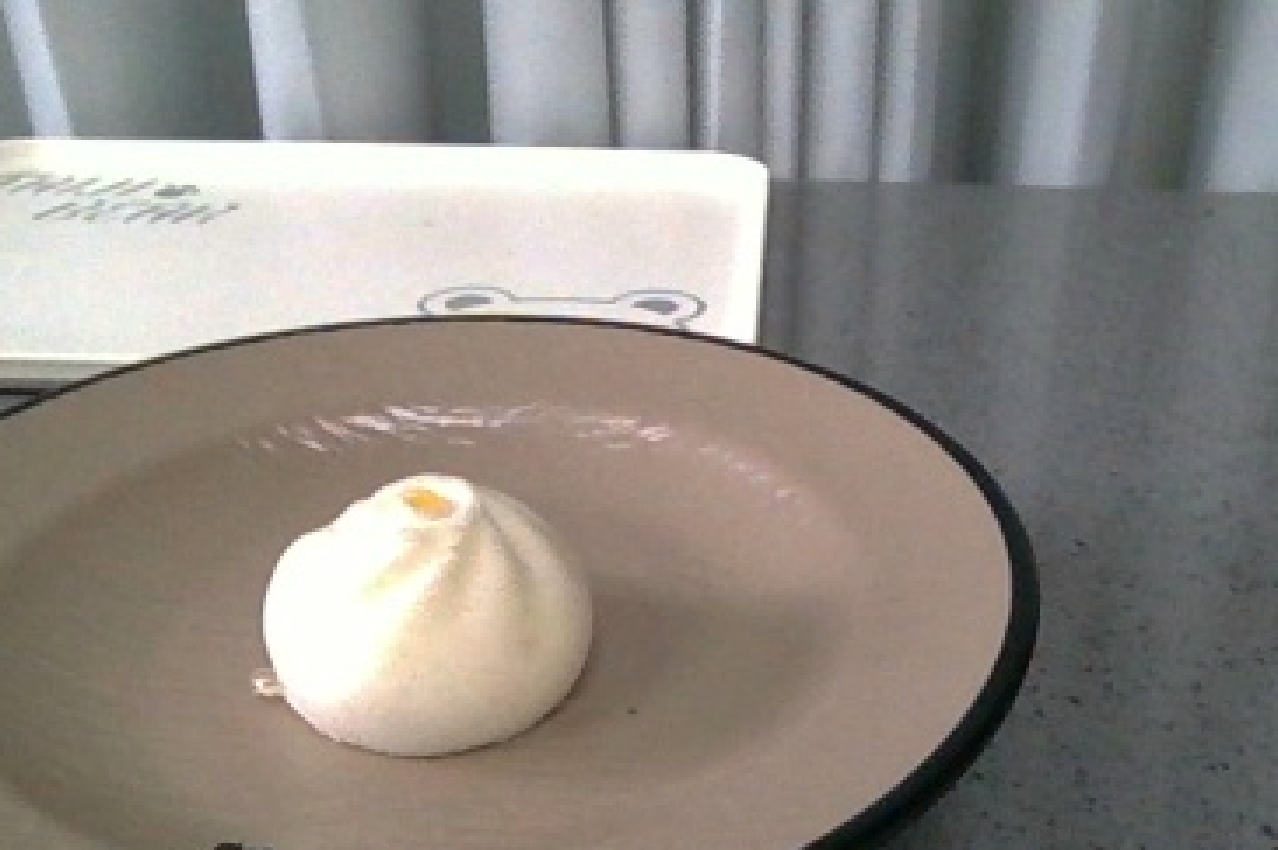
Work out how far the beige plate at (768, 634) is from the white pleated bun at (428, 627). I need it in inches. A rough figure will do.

Estimated: 3 inches.

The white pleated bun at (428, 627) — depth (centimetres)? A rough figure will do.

23 centimetres.

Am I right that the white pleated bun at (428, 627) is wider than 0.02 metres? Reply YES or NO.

YES

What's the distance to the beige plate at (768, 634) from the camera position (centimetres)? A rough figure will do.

Estimated at 27 centimetres.

